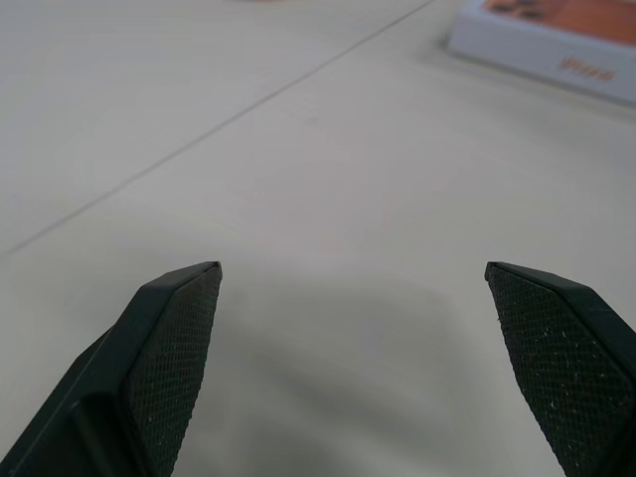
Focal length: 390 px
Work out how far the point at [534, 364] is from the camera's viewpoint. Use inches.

3.2 in

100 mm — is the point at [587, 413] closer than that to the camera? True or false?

true

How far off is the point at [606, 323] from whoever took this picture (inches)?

2.6 in

